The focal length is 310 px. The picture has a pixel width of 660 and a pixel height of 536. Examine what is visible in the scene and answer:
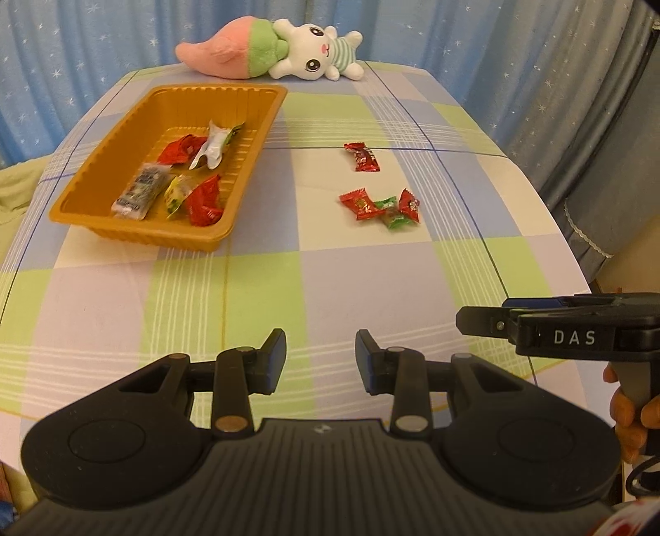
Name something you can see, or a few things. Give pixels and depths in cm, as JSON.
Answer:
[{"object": "plush bunny", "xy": [291, 57], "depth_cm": 49.0}, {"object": "checked tablecloth", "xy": [264, 289], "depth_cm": 27.6}, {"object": "orange tray", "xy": [102, 182], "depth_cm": 28.9}]

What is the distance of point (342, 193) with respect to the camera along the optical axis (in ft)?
1.170

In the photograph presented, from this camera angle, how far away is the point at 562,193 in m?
1.055

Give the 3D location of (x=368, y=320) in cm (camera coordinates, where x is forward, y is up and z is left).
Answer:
(26.7, -5.3, -4.1)

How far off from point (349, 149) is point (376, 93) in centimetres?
23.3

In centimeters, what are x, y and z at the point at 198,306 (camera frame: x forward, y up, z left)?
(25.9, -4.1, 11.1)

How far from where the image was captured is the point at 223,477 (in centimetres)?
4.4

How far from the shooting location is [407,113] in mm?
494

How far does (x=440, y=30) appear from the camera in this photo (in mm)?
668

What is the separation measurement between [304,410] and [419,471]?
0.628 feet

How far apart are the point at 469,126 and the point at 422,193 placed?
26.4 cm

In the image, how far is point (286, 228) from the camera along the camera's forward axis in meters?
0.319

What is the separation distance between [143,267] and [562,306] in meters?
0.369

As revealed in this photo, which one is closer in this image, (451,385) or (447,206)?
(451,385)

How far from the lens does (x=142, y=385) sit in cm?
7.4

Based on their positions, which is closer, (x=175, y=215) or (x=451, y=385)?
(x=451, y=385)

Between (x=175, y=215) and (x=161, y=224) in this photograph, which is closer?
(x=161, y=224)

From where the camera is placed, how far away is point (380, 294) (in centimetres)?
28.4
